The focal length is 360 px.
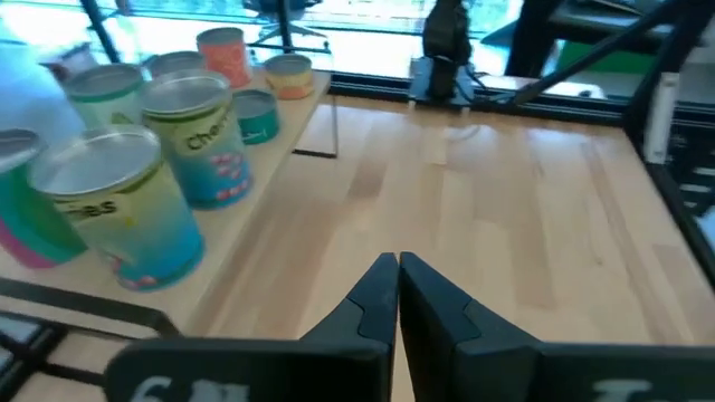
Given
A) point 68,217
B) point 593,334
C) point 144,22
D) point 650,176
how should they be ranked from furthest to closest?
point 144,22
point 650,176
point 593,334
point 68,217

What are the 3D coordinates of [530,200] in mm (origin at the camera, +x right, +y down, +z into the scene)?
(255, -7, 543)

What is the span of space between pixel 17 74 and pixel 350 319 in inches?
147.48

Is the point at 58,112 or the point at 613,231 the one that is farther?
the point at 58,112

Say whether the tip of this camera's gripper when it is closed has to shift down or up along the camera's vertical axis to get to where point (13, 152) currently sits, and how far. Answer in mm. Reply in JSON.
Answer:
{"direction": "up", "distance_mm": 55}

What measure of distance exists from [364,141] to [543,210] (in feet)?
1.025

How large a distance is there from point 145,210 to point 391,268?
7.33 inches

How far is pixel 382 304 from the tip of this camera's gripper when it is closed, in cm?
3.9

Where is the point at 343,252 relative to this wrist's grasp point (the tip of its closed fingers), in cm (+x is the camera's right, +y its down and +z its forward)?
(-3.2, 4.3, 36.2)

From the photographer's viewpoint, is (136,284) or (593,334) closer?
(136,284)

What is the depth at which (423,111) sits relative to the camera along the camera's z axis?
72.8 cm

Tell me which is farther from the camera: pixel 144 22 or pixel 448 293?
pixel 144 22

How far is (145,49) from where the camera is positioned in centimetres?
287.4

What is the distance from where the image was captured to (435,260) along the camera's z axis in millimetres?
463

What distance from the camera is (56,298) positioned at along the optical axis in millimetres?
221

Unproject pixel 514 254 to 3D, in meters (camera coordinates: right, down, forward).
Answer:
(0.201, 0.064, 0.471)

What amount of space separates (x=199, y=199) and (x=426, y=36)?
0.522m

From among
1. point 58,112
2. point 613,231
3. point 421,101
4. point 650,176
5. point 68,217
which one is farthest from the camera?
point 58,112

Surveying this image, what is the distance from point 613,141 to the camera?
0.657 m

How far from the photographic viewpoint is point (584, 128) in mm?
684

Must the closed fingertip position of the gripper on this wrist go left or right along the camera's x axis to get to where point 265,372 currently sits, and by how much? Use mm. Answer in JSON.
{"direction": "left", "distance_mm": 20}

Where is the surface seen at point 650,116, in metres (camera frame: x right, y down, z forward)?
(0.511, -0.155, 0.630)

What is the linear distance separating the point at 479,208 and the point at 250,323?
1.141 feet

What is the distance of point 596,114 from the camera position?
2.287 ft

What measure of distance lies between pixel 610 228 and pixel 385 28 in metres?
2.880

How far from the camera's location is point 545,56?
103.4cm

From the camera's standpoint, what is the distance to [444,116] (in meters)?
0.711
